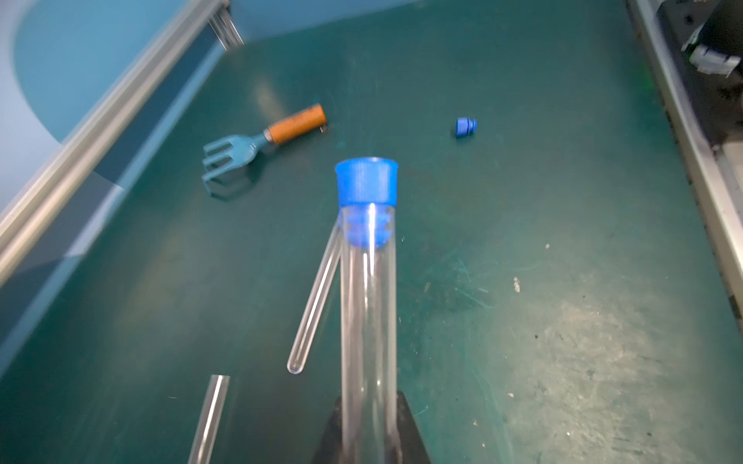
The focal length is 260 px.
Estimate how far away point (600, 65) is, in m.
0.287
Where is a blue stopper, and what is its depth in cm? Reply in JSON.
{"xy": [367, 176], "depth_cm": 7.0}
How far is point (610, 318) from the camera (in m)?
0.184
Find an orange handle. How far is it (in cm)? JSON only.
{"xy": [308, 120], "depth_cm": 35.2}
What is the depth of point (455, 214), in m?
0.251
